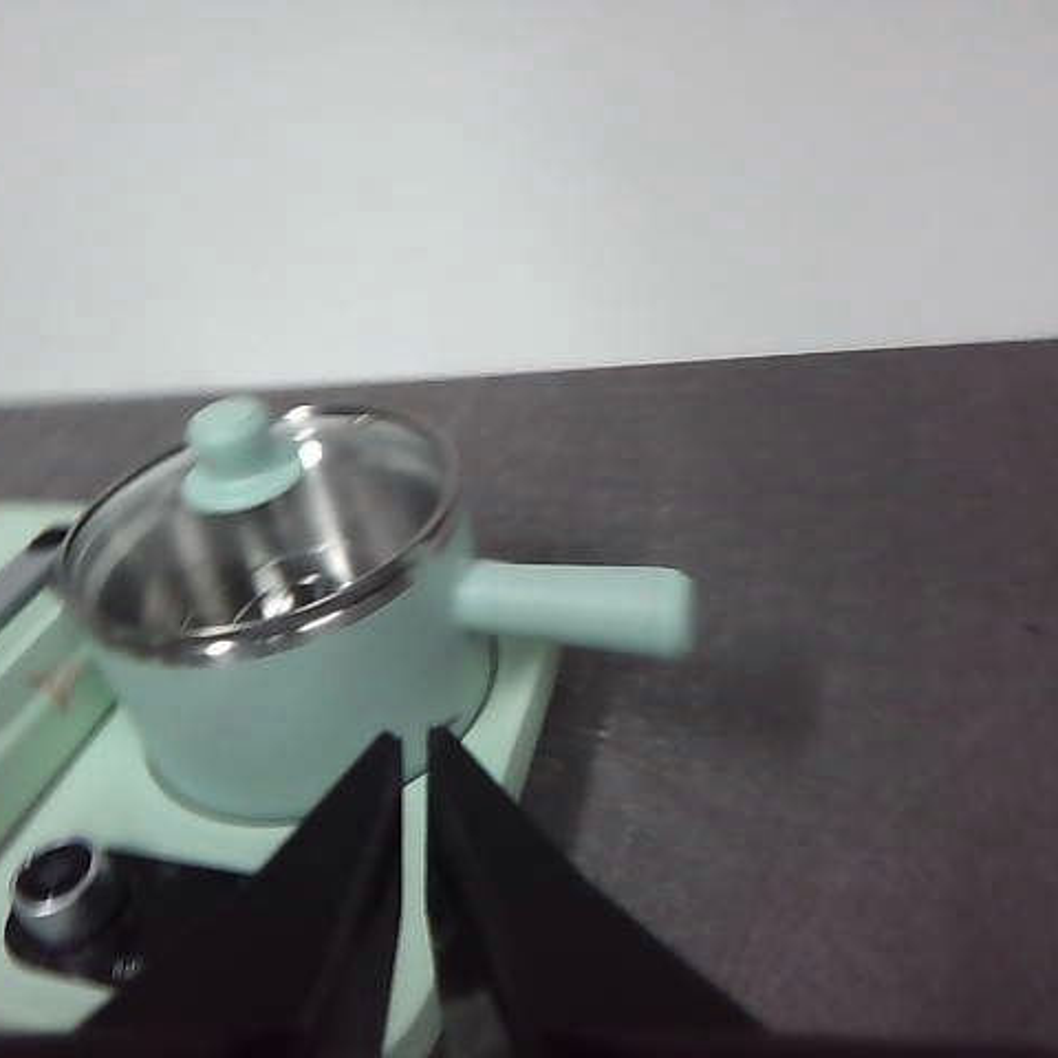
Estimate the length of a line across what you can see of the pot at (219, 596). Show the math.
Actual size ≈ 17.2 cm
Opposite edges: (268, 818), (297, 409)
Size in pixels = √((297 - 268)² + (818 - 409)²) = 410 px
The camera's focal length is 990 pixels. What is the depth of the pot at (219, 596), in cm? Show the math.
Distance from the camera = focal length · actual size / size in pixels = 990 · 17.2 / 410 = 41.5 cm
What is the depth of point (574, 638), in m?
0.349
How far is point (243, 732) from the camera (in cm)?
34.4
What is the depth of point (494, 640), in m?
0.429
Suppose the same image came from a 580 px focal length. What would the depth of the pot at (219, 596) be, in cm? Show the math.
Distance from the camera = focal length · actual size / size in pixels = 580 · 17.2 / 410 = 24.3 cm
